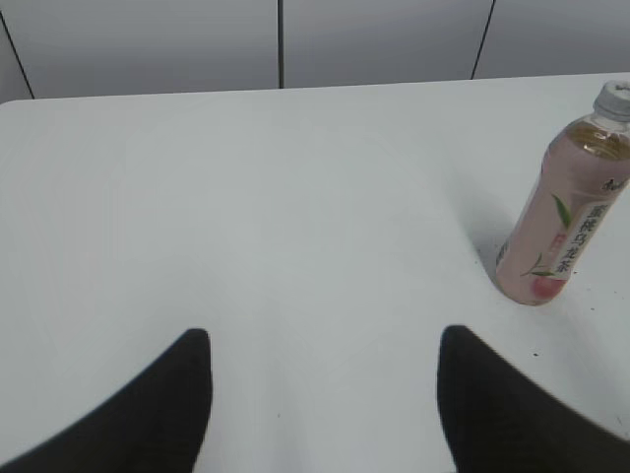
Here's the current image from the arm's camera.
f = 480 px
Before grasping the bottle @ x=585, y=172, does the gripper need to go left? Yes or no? No
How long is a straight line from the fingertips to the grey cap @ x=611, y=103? Approx. 32.5cm
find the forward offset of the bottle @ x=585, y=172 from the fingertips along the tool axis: Approx. 25.2cm
